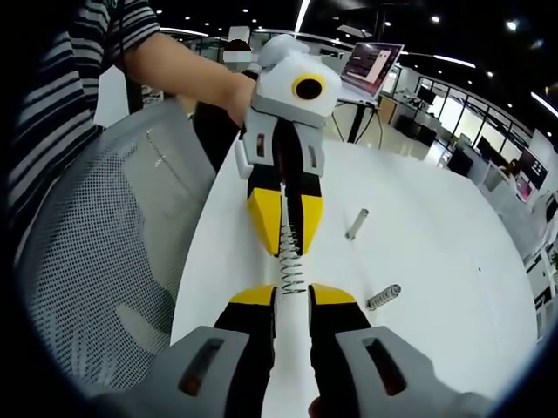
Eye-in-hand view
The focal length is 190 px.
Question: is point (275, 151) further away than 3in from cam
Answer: Yep.

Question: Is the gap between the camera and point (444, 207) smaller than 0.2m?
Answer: Nope.

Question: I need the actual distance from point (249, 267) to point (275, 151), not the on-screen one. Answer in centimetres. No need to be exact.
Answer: Approx. 14cm.

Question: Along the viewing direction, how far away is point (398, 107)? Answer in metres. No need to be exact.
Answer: Approx. 3.73m.

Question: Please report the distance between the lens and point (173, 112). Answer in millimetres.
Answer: Approx. 235mm.

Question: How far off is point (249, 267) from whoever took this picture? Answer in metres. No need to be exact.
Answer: Approx. 0.21m.

